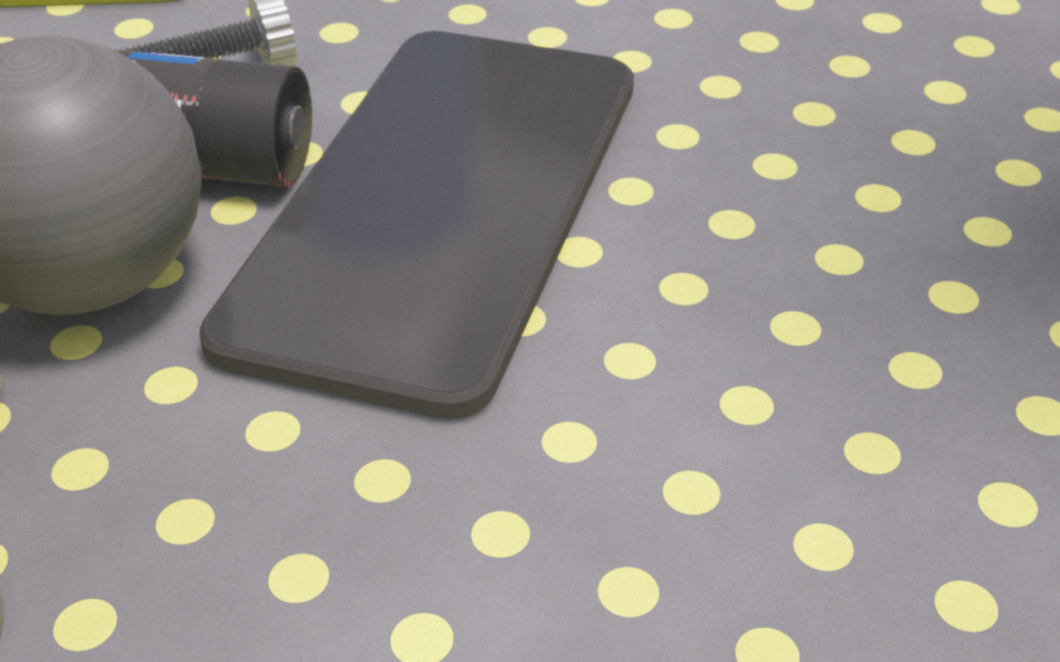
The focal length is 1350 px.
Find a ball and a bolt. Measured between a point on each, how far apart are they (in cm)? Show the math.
Ball: at (88, 176), depth ≈ 29.8 cm
Bolt: at (238, 38), depth ≈ 41.1 cm
Gap in the image plane ≈ 5.6 cm
Depth gap = 41.1 − 29.8 = 11.3 cm
Straight-line distance = √(gap in the image plane² + depth gap²) = √(5.6² + 11.3²) = 12.6 cm
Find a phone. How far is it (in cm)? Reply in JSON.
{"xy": [426, 227], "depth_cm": 35.2}
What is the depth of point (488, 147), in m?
0.38
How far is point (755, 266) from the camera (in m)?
0.35
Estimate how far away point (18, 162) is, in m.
0.29
